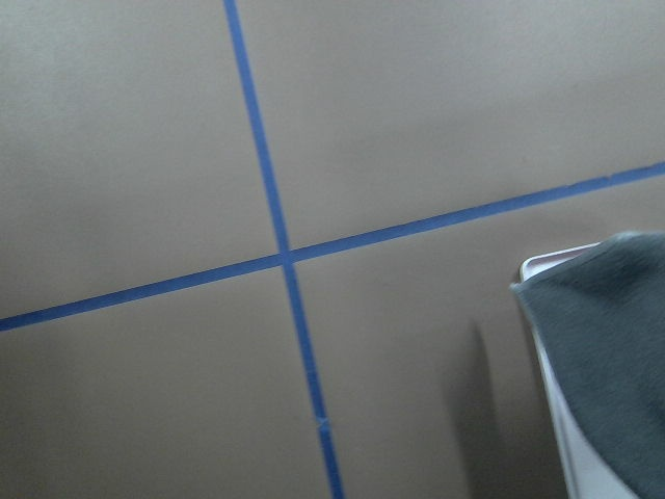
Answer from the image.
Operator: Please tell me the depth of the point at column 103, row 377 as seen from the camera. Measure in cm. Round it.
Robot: The camera is 39 centimetres from the point at column 103, row 377.
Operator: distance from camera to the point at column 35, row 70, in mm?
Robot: Approximately 409 millimetres.
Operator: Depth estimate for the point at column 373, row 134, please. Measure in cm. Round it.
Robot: Its depth is about 40 centimetres.
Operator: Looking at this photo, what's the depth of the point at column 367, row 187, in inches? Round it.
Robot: 16 inches.
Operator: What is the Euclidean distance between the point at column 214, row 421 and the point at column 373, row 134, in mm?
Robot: It comes to 267 millimetres.
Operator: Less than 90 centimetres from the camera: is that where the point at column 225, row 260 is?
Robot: yes
